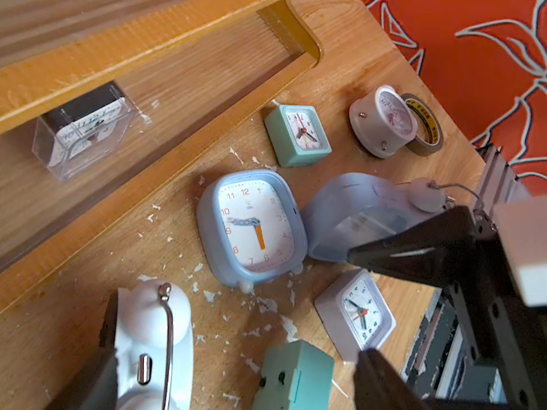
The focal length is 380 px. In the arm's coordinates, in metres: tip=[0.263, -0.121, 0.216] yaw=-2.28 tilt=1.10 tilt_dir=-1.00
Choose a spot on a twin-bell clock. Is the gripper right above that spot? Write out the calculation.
Twin-bell clock: at (153, 380)
Going straight down, the gripper lands at: (81, 387)
Error right in the image ≈ 0.019 m
Error up in the image ≈ 0.001 m
Image right, in the arm's axes = (cos(yaw), sin(yaw)) = (cos(-2.28), sin(-2.28)) = (-0.651, -0.759)
Image up, in the arm's axes = (-sin(yaw), cos(yaw)) = (0.759, -0.651)
Move = error right * image right + error up * image up = 0.019 * (-0.651, -0.759) + 0.001 * (0.759, -0.651) = (-0.012, -0.015) m
New position = tip + move = (0.263, -0.121) + (-0.012, -0.015) = (0.251, -0.136) m
Length of the move = sqrt((-0.012)^2 + (-0.015)^2) = 0.019 m
Lined up (within 0.02 m)? 0.019 < 0.02, so yes
